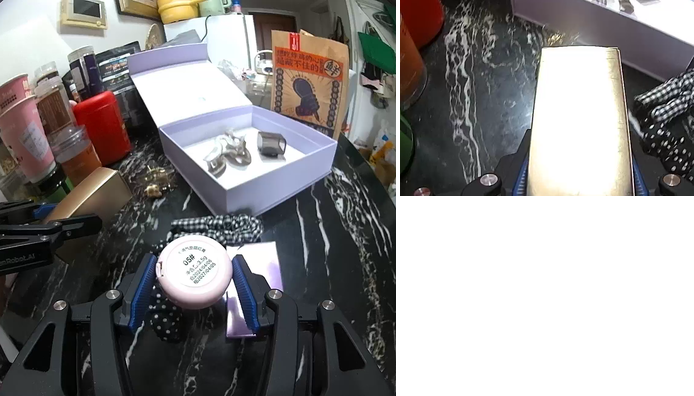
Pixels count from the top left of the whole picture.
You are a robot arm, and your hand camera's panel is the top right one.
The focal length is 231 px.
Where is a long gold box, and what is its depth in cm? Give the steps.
Location: (581, 142)
Endpoints: (529, 146), (630, 144)
Size in the image = √((630 - 529)² + (146 - 144)²) = 101 px
Actual size ≈ 4.3 cm
Distance from the camera = focal length · actual size / size in the image = 231 · 4.3 / 101 = 9.8 cm
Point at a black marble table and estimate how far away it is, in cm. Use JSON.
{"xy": [474, 92], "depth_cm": 20.4}
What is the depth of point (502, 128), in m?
0.18
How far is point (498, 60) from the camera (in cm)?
23.3
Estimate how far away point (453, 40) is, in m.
0.25
